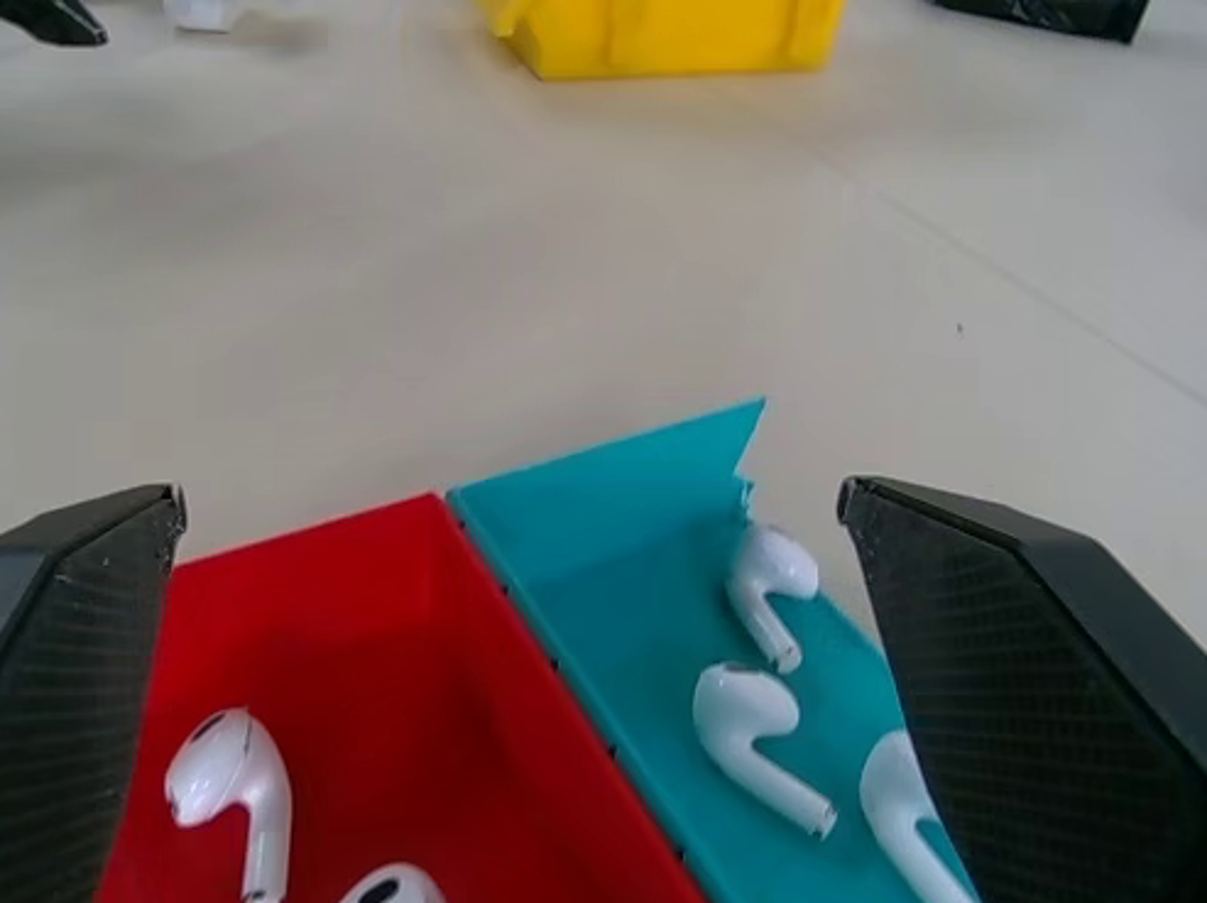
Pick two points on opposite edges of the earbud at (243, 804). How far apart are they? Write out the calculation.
True size ≈ 2.8 cm
Edge pixels: (190, 735), (288, 864)
Apparent size = √((288 - 190)² + (864 - 735)²) = 162 px
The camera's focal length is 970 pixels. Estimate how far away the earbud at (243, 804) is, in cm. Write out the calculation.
Distance from the camera = focal length · true size / apparent size = 970 · 2.8 / 162 = 16.8 cm
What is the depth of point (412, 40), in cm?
46.6
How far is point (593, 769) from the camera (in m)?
0.154
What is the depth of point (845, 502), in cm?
10.7
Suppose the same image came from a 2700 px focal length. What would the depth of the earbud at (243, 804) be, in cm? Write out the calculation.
Distance from the camera = focal length · true size / apparent size = 2700 · 2.8 / 162 = 46.7 cm
